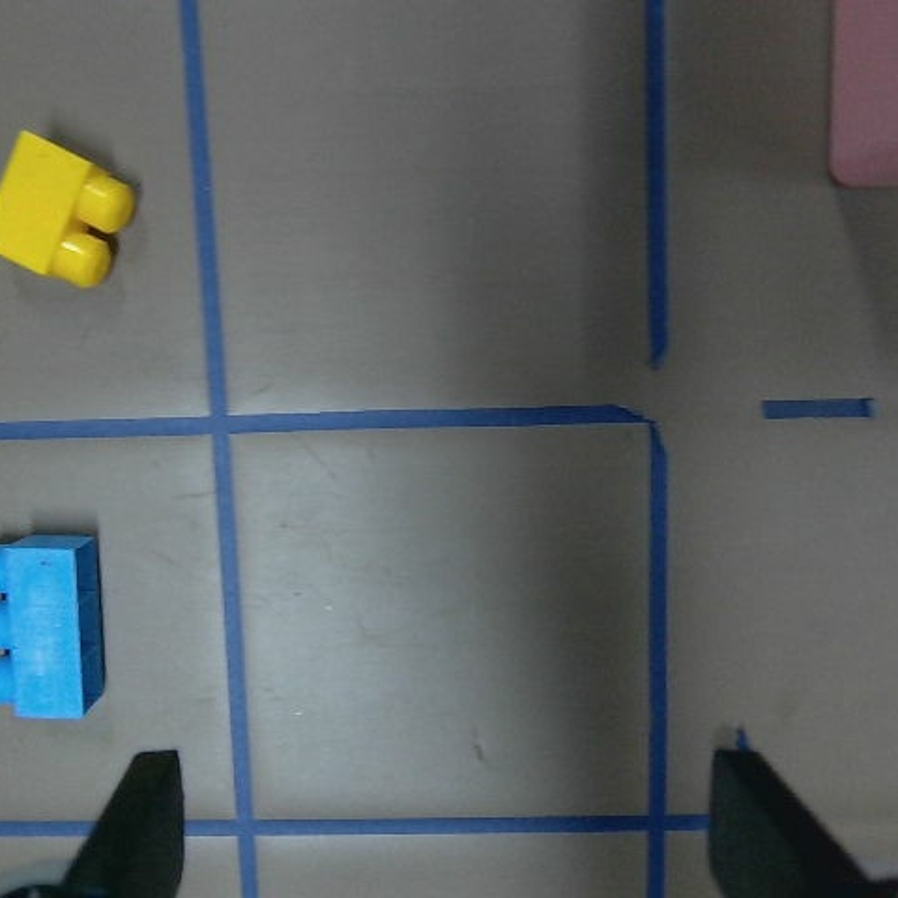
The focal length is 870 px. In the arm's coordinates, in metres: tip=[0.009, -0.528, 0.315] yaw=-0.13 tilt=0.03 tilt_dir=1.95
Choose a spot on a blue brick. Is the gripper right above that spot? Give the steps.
Blue brick: at (45, 625)
Where the gripper would land: (421, 507)
Offset right in the image ≈ -0.201 m
Offset up in the image ≈ -0.056 m
Image right, in the arm's axes = (cos(yaw), sin(yaw)) = (cos(-0.13), sin(-0.13)) = (0.992, -0.130)
Image up, in the arm's axes = (-sin(yaw), cos(yaw)) = (0.130, 0.992)
Move = offset right × image right + offset up × image up = -0.201 × (0.992, -0.130) + (-0.056) × (0.130, 0.992) = (-0.207, -0.029) m
Goal = tip + move = (0.009, -0.528) + (-0.207, -0.029) = (-0.198, -0.557) m
Length of the move = √((-0.207)² + (-0.029)²) = 0.209 m
Lined up (within 0.02 m)? 0.209 ≥ 0.02, so no
